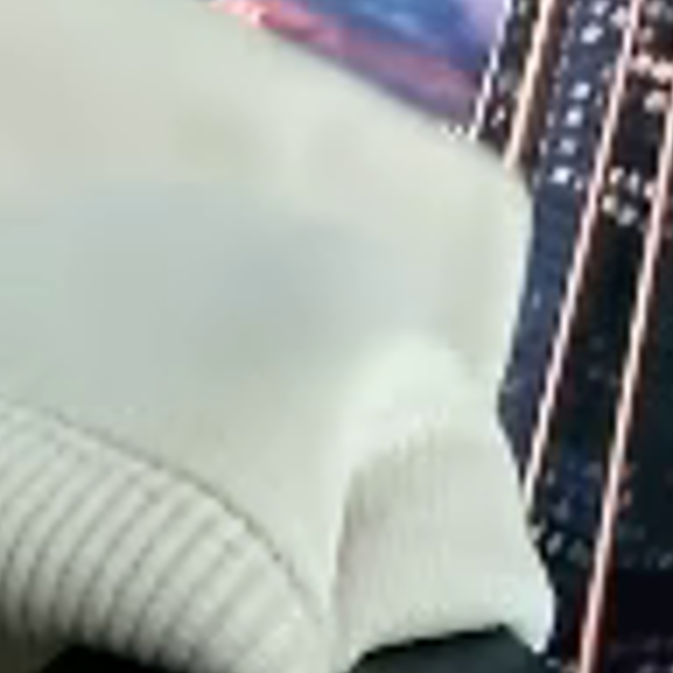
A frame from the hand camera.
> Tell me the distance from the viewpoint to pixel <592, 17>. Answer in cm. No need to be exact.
54
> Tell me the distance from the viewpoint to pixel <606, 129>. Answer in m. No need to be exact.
0.54
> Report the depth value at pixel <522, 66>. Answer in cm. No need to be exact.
53
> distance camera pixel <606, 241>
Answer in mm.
545
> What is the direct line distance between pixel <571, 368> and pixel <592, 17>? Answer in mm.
117
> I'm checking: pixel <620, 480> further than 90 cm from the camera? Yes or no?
no
